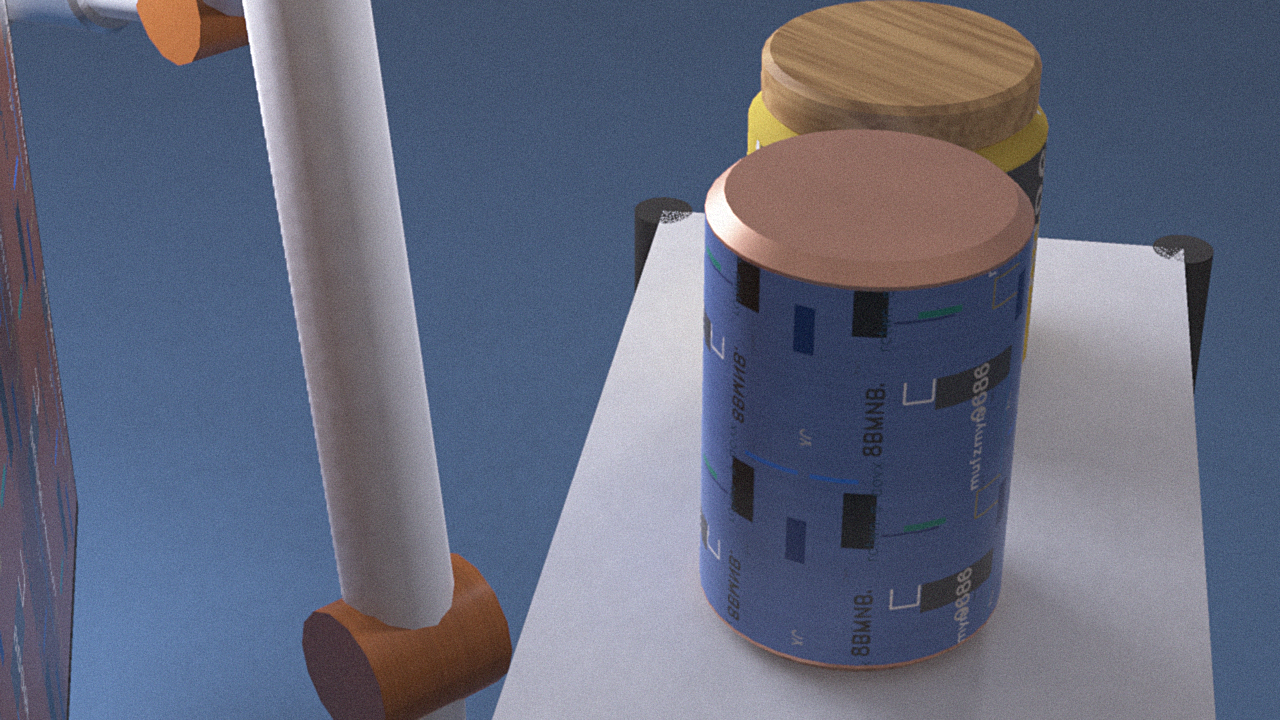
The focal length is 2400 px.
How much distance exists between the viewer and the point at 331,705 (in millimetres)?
1025

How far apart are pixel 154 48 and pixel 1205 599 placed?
5.001 ft

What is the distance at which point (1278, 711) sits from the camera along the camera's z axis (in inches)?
48.95

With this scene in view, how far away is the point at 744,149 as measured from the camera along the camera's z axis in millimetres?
1818

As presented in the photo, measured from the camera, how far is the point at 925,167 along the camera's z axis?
1.809 ft

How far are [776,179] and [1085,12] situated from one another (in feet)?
5.132

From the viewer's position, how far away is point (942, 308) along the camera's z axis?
51.6cm

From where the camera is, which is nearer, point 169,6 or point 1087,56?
point 169,6

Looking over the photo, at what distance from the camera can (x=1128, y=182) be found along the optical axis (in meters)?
1.770

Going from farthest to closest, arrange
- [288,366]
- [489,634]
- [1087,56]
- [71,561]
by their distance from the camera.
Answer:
[1087,56] → [288,366] → [71,561] → [489,634]

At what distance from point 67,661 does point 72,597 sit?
6.0cm

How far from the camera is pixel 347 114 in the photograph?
2.977ft

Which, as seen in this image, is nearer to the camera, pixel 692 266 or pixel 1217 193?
pixel 692 266

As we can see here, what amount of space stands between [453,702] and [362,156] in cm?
25.0

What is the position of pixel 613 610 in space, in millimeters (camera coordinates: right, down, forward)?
(-6, 61, 589)

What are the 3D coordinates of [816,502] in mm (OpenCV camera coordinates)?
(40, 32, 541)

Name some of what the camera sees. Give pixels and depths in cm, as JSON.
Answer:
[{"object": "can", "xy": [860, 394], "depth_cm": 52.5}]

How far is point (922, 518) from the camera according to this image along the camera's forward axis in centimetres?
54.3
